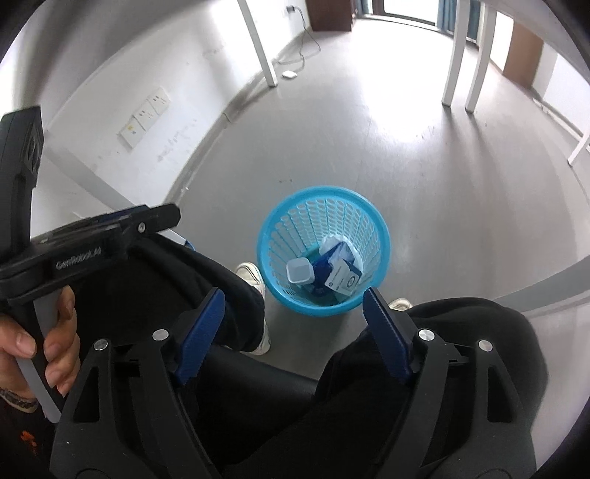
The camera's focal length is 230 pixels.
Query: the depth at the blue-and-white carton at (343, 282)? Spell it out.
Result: Five hundred two millimetres
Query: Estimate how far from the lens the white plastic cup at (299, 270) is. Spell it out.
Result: Five hundred forty-nine millimetres
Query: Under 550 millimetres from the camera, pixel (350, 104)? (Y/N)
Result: N
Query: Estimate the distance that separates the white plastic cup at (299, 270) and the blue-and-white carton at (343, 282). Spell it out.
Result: One hundred eleven millimetres
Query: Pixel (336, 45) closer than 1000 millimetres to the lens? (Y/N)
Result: N
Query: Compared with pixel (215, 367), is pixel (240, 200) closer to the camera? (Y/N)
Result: N
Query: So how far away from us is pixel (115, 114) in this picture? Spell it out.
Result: Four hundred eighty-five millimetres
